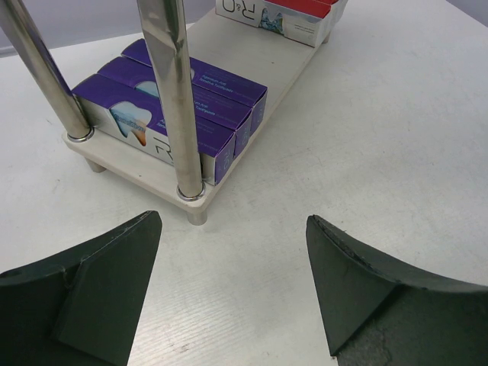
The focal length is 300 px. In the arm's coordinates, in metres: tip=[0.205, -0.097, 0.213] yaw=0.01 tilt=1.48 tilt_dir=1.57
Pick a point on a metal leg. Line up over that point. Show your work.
Metal leg: pixel (17, 24)
Where the gripper would land: (228, 308)
Gap right in the image ≈ -0.178 m
Gap up in the image ≈ 0.171 m
Image right, in the arm's axes = (cos(yaw), sin(yaw)) = (cos(0.01), sin(0.01)) = (1.000, 0.010)
Image up, in the arm's axes = (-sin(yaw), cos(yaw)) = (-0.010, 1.000)
Move = gap right · image right + gap up · image up = -0.178 · (1.000, 0.010) + 0.171 · (-0.010, 1.000) = (-0.180, 0.169) m
New position = tip + move = (0.205, -0.097) + (-0.180, 0.169) = (0.025, 0.072) m
Length of the move = √((-0.180)² + 0.169²) = 0.247 m
Lined up before the move (within 0.02 m)? 0.247 ≥ 0.02, so no
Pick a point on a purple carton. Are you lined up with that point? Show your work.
Purple carton: pixel (120, 110)
Where the gripper would land: (228, 308)
Gap right in the image ≈ -0.119 m
Gap up in the image ≈ 0.168 m
Image right, in the arm's axes = (cos(yaw), sin(yaw)) = (cos(0.01), sin(0.01)) = (1.000, 0.010)
Image up, in the arm's axes = (-sin(yaw), cos(yaw)) = (-0.010, 1.000)
Move = gap right · image right + gap up · image up = -0.119 · (1.000, 0.010) + 0.168 · (-0.010, 1.000) = (-0.121, 0.167) m
New position = tip + move = (0.205, -0.097) + (-0.121, 0.167) = (0.084, 0.070) m
Length of the move = √((-0.121)² + 0.167²) = 0.206 m
Lined up (within 0.02 m)? 0.206 ≥ 0.02, so no
